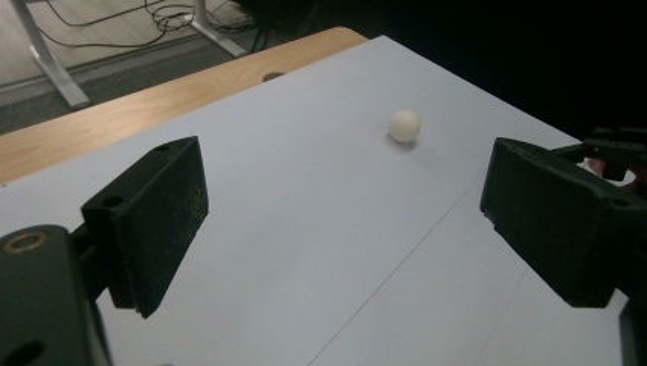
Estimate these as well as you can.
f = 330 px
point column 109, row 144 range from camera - 0.352 m.
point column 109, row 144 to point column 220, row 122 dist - 0.120 m.
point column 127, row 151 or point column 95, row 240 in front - Point column 95, row 240.
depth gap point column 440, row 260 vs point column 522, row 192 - 0.234 m.
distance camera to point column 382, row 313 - 0.273 m.
